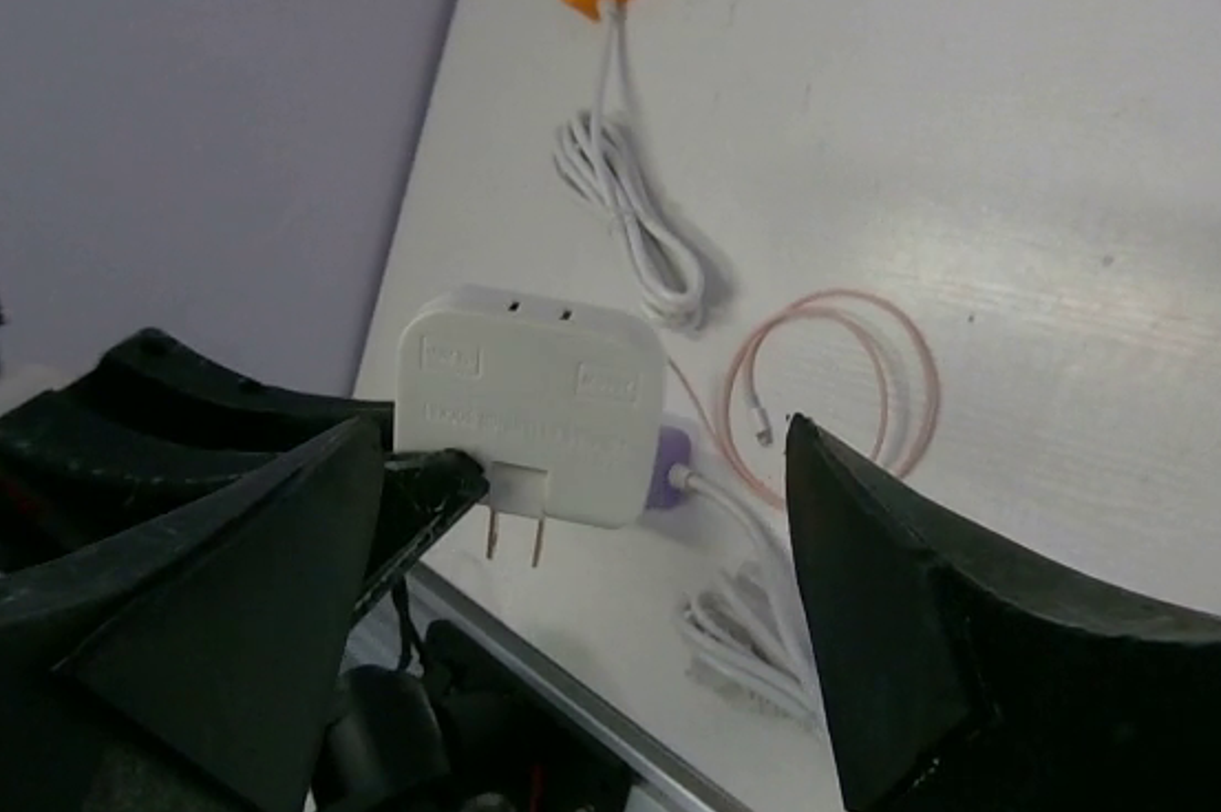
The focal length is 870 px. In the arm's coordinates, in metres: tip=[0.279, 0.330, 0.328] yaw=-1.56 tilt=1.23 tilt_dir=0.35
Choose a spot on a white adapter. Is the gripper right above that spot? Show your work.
White adapter: at (544, 387)
Spot straight below the gripper: (1097, 493)
Error right in the picture: about -0.043 m
Error up in the picture: about 0.017 m
Picture right, in the arm's axes = (cos(yaw), sin(yaw)) = (cos(-1.56), sin(-1.56)) = (0.011, -1.000)
Picture up, in the arm's axes = (-sin(yaw), cos(yaw)) = (1.000, 0.011)
Move = error right * picture right + error up * picture up = -0.043 * (0.011, -1.000) + 0.017 * (1.000, 0.011) = (0.017, 0.043) m
Target = tip + move = (0.279, 0.330) + (0.017, 0.043) = (0.296, 0.373) m
Distance to move = sqrt(0.017^2 + 0.043^2) = 0.046 m
Lined up (within 0.02 m)? 0.046 >= 0.02, so no
